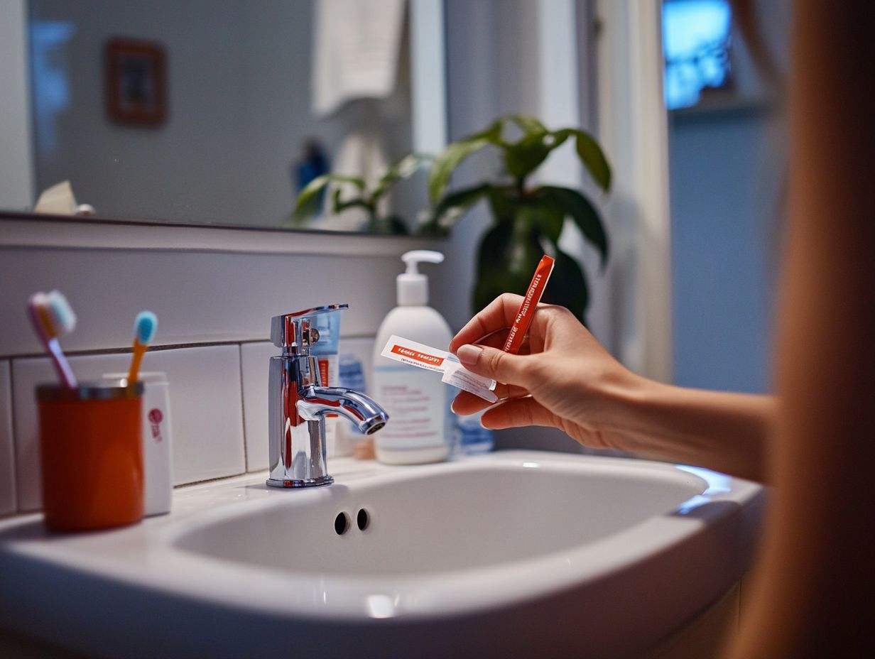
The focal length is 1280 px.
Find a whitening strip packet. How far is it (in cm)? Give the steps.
Position in the image: (439, 366)
Opposite edges: (387, 341), (497, 396)
Span in the image = √((497 - 387)² + (396 - 341)²) = 123 px
Actual span ≈ 9.7 cm
Distance = focal length × actual span / span in the image = 1280 × 9.7 / 123 = 100.9 cm
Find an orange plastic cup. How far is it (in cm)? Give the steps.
Position in the image: (91, 456)
Opposite edges: (89, 384), (93, 527)
Span in the image = √((93 - 89)² + (527 - 384)²) = 143 px
Actual span ≈ 9.9 cm
Distance = focal length × actual span / span in the image = 1280 × 9.9 / 143 = 88.6 cm
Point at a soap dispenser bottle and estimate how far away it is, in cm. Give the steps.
Position in the image: (410, 383)
Opposite edges: (411, 463), (415, 249)
Span in the image = √((415 - 411)² + (463 - 249)²) = 214 px
Actual span ≈ 19.5 cm
Distance = focal length × actual span / span in the image = 1280 × 19.5 / 214 = 116.6 cm
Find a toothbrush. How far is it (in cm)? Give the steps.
Position in the image: (52, 327)
Opposite edges: (42, 292), (68, 388)
Span in the image = √((68 - 42)² + (388 - 292)²) = 99 px
Actual span ≈ 6.8 cm
Distance = focal length × actual span / span in the image = 1280 × 6.8 / 99 = 87.9 cm
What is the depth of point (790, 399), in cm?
68.3
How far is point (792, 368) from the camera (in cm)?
68.4
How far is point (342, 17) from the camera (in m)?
1.30
